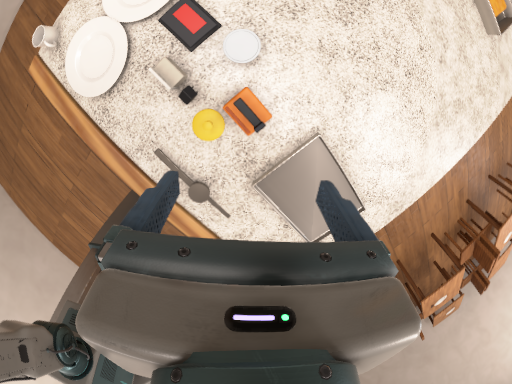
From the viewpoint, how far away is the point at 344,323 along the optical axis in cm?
4.8

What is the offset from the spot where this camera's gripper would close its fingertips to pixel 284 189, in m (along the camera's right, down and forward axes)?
(0.097, -0.004, 0.518)

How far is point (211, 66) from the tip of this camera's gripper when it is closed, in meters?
0.477

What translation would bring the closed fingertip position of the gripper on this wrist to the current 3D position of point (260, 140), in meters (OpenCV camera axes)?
(0.018, -0.144, 0.437)

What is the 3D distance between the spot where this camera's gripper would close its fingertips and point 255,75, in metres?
0.462

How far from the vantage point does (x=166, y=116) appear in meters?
0.546

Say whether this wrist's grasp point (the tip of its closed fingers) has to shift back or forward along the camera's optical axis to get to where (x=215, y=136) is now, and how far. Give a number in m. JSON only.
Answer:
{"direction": "forward", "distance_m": 0.415}

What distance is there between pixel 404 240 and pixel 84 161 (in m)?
3.553

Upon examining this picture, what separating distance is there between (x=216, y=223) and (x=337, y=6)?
31.73 inches

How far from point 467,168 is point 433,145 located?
2.213m

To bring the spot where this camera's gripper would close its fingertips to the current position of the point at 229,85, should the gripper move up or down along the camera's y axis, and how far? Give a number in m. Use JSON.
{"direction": "up", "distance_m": 0.282}

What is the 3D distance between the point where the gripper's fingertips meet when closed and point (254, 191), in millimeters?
518

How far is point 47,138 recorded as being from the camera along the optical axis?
4.199 ft

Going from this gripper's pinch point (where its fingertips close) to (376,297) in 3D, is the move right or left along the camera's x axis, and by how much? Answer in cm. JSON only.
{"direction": "right", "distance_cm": 4.4}

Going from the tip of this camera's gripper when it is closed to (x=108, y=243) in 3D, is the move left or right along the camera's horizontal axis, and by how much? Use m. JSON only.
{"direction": "left", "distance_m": 0.061}

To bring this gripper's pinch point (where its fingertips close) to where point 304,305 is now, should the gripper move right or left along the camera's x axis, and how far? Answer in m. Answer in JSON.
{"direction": "right", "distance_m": 0.019}

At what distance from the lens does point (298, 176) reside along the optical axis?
0.661 meters

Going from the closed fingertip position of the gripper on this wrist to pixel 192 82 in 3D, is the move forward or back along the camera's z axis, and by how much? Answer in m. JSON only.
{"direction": "forward", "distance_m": 0.343}

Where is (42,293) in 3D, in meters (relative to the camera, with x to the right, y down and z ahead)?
(-2.599, 1.236, 1.419)

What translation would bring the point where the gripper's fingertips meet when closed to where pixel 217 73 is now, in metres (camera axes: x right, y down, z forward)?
(-0.098, -0.312, 0.337)
